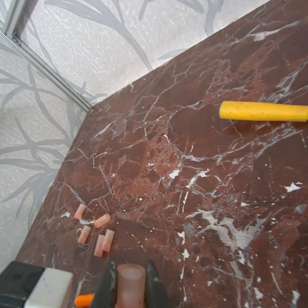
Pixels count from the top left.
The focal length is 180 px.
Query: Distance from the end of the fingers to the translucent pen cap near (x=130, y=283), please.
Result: about 0.3 inches
